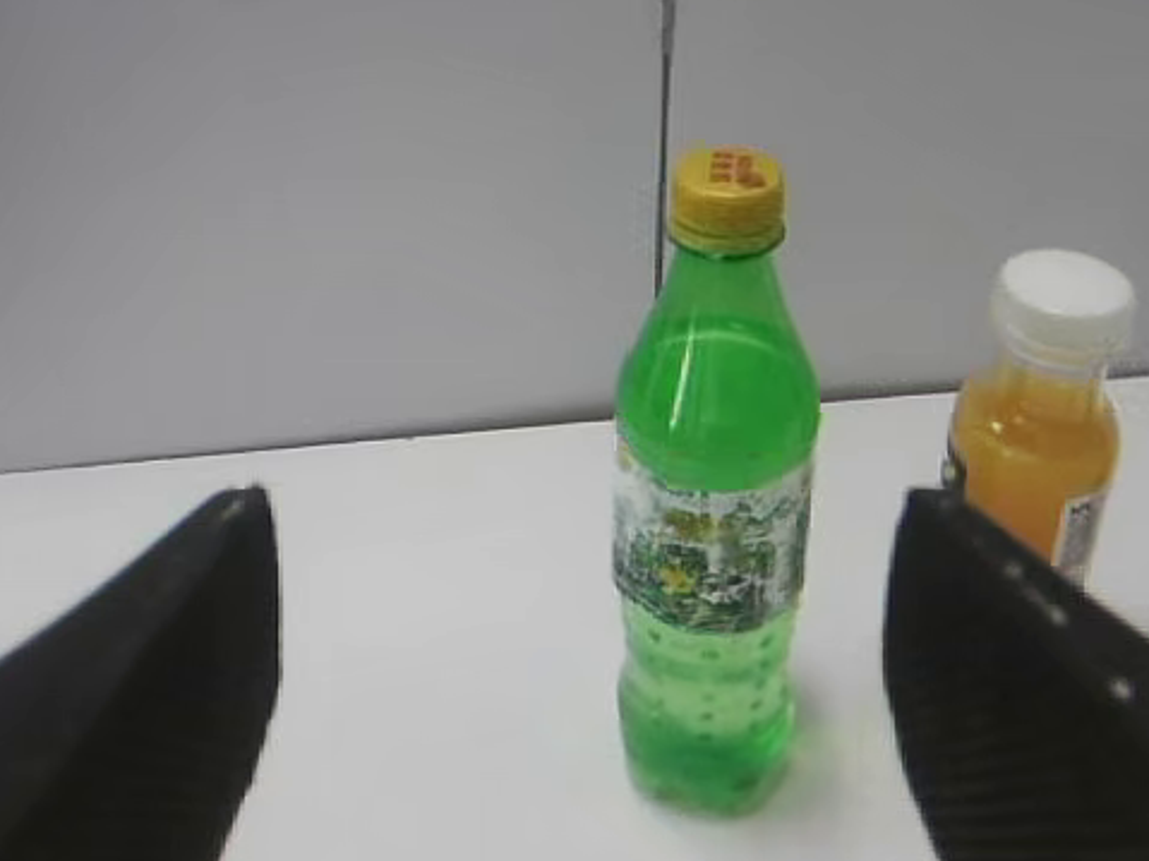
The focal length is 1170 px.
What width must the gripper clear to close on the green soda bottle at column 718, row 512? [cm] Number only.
5.9
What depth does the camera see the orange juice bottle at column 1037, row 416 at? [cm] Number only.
38.2
